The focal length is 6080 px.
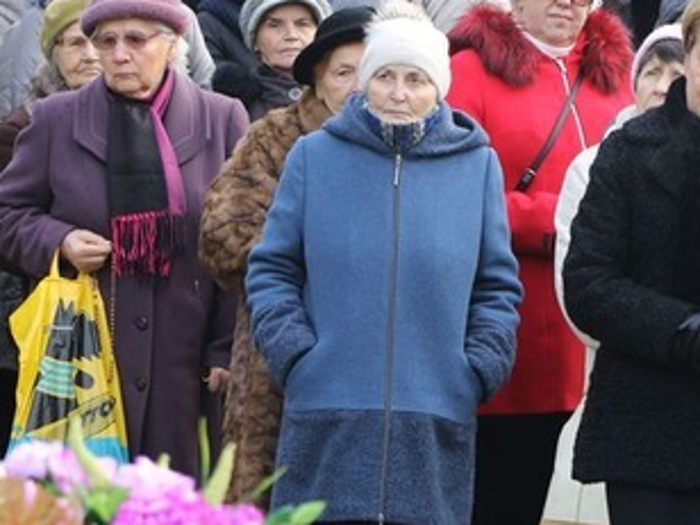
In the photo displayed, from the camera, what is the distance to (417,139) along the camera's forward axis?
15.1m

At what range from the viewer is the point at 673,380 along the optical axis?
46.0 ft

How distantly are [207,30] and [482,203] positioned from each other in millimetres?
4861

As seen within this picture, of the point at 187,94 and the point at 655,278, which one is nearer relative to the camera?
the point at 655,278

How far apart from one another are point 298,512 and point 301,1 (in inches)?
438

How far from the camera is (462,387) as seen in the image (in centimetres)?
1496

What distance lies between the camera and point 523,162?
1704 centimetres

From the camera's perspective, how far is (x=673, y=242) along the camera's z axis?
14107 mm

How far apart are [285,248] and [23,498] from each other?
8.12 meters

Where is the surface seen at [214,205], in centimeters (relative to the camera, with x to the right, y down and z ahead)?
(-35, -15, 1597)

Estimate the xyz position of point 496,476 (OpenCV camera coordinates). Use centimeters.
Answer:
(42, 61, 1740)

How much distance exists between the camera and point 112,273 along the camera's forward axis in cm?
1642

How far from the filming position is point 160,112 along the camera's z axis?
55.1 feet

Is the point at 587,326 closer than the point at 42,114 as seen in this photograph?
Yes

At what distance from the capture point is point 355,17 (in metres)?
16.4

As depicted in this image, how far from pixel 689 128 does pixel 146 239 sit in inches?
104

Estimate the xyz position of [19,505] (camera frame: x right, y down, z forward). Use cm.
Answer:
(-37, 27, 686)

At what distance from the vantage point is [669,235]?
14115mm

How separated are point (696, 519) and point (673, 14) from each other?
468cm

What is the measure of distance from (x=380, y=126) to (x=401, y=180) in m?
0.17

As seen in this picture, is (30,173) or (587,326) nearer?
(587,326)
